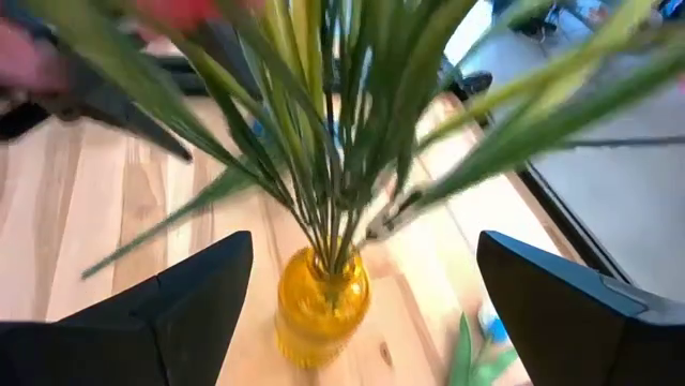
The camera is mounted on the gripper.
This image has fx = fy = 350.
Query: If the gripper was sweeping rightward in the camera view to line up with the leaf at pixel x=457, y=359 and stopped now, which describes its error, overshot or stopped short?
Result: stopped short
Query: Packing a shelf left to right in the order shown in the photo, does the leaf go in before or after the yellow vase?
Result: after
